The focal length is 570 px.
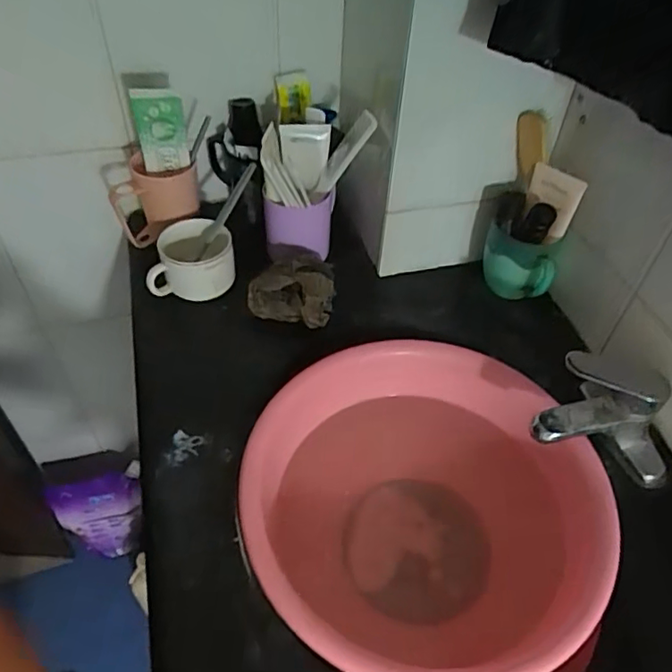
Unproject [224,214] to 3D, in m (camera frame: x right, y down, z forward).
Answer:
(-0.138, -0.150, 0.710)

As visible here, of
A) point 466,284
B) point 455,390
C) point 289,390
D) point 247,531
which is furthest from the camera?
point 466,284

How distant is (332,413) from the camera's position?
2.172 feet

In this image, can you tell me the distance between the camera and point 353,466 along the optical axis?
2.150 feet

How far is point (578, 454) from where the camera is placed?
22.53 inches

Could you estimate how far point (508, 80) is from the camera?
24.03 inches

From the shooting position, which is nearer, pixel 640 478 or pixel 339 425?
pixel 640 478

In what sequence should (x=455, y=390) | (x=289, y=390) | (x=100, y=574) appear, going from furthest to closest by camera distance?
(x=100, y=574) > (x=455, y=390) > (x=289, y=390)

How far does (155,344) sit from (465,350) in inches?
14.36

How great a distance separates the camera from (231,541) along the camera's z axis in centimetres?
50.4

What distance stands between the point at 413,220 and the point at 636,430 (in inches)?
13.40

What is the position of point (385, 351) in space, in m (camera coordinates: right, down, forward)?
(0.057, 0.018, 0.657)

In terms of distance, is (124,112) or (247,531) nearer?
(247,531)

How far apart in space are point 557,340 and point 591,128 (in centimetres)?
23.2

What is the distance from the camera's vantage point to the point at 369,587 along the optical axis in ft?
1.887

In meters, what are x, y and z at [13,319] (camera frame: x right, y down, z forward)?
(-0.494, -0.025, 0.879)

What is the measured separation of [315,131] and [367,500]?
435 millimetres

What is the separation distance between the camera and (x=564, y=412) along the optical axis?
55.2cm

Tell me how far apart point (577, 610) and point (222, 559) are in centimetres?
30.0

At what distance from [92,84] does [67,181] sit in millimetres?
143

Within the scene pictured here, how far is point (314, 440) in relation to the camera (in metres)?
0.668

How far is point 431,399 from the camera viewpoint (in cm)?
67.6

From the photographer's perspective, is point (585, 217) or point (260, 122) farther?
point (260, 122)
